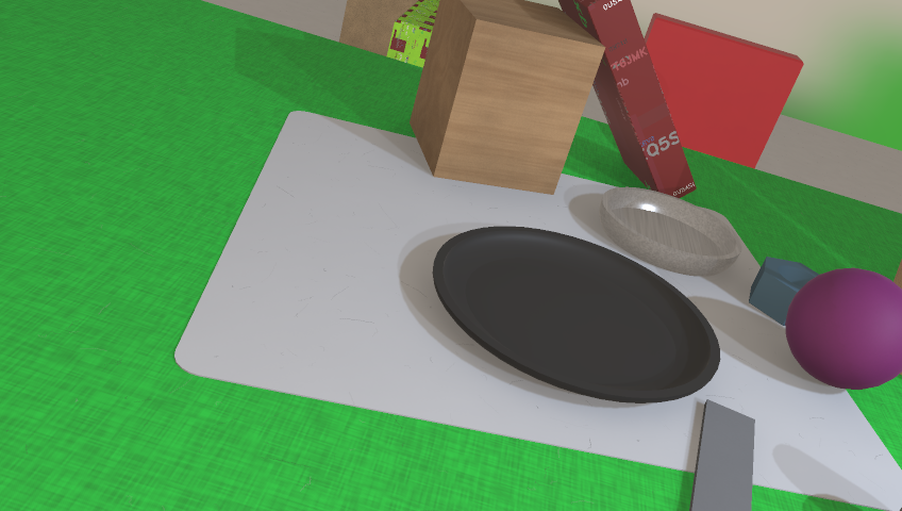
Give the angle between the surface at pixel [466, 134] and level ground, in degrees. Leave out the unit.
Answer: 90
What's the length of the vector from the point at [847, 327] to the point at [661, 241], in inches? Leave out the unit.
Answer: 5.5
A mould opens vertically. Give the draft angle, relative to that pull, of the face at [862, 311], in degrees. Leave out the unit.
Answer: 40
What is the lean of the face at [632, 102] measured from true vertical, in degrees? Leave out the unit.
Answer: 0
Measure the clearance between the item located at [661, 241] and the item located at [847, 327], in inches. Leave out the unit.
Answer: 2.2
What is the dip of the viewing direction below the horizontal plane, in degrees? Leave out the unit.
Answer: 28
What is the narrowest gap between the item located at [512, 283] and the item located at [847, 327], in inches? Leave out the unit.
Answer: 1.4
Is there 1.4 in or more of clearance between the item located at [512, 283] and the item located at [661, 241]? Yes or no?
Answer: No.
